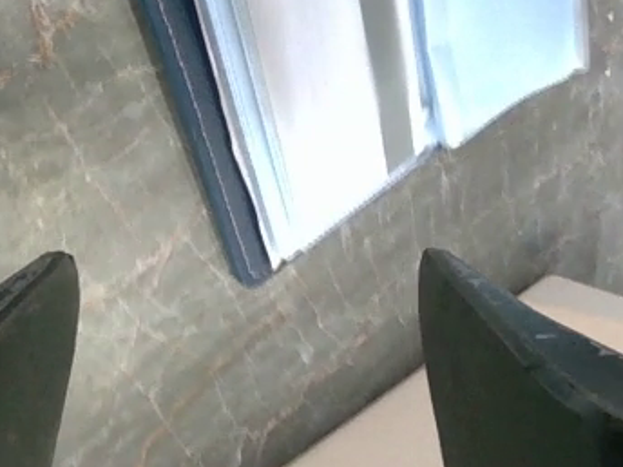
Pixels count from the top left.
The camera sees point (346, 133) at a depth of 0.221 m.
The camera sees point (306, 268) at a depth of 0.248 m.
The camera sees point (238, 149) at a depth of 0.200 m.
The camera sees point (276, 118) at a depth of 0.203 m.
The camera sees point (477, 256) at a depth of 0.309 m.
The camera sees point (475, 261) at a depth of 0.309 m.
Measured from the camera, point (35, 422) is 0.118 m away.
